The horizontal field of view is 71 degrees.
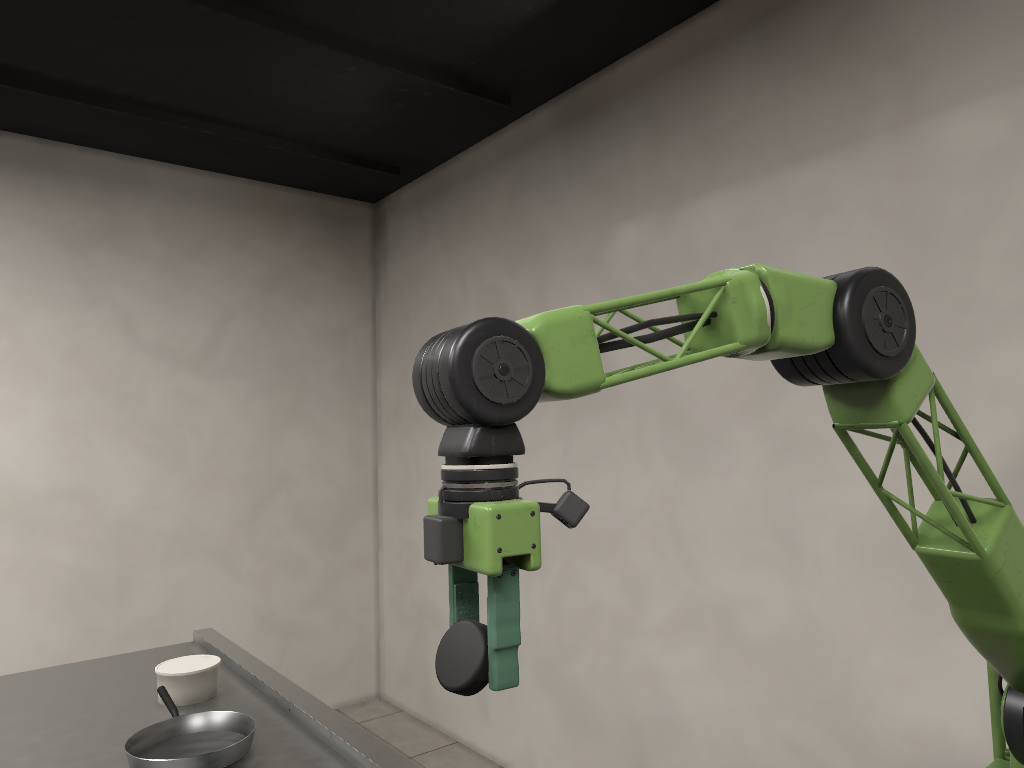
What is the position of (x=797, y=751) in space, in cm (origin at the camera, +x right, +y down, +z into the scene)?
(92.5, 119.1, 234.2)

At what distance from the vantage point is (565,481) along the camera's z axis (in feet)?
2.012

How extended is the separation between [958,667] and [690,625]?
914mm

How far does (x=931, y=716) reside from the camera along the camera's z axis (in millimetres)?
2027

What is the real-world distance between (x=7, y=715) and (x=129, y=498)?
182.8cm

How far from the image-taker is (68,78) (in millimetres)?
3097

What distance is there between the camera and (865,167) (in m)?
2.215

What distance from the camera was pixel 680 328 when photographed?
699 mm

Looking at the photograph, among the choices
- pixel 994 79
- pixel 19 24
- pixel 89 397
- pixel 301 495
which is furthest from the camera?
pixel 301 495

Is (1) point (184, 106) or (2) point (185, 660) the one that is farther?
(1) point (184, 106)

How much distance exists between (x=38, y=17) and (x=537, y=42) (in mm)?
1860

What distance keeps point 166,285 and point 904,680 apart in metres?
3.853

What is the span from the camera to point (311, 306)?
4.499 metres

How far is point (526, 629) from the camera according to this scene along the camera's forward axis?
11.313 ft

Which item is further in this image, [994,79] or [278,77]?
[278,77]

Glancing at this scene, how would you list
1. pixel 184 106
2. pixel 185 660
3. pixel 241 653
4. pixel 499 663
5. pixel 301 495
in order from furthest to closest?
pixel 301 495
pixel 184 106
pixel 241 653
pixel 185 660
pixel 499 663

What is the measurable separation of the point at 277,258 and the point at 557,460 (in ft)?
7.394

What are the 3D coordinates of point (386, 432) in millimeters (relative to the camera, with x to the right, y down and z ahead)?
(-800, 309, 4608)

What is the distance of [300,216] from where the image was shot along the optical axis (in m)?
4.500

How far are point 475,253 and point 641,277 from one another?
1.215 m

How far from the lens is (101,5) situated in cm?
259.4

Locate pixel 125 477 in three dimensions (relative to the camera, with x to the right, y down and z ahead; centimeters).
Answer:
(-203.1, 49.1, 379.8)

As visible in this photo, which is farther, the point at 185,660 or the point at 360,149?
the point at 360,149
